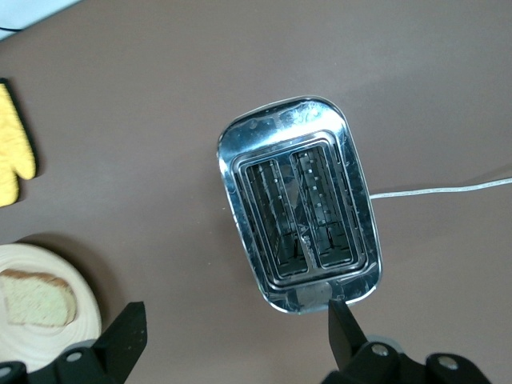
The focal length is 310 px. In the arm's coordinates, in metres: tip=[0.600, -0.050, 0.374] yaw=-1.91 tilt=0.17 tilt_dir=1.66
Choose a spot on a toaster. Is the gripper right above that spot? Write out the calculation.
Toaster: pixel (299, 203)
Where the gripper would land: (275, 209)
Gap right in the image ~ 0.029 m
Gap up in the image ~ 0.012 m
Image right, in the arm's axes = (cos(yaw), sin(yaw)) = (cos(-1.91), sin(-1.91)) = (-0.333, -0.943)
Image up, in the arm's axes = (-sin(yaw), cos(yaw)) = (0.943, -0.333)
Move = gap right * image right + gap up * image up = 0.029 * (-0.333, -0.943) + 0.012 * (0.943, -0.333) = (0.002, -0.031) m
Goal = tip + move = (0.600, -0.050) + (0.002, -0.031) = (0.602, -0.081) m
Distance to move = sqrt(0.002**2 + (-0.031)**2) = 0.031 m
Lined up (within 0.02 m)? 0.031 >= 0.02, so no
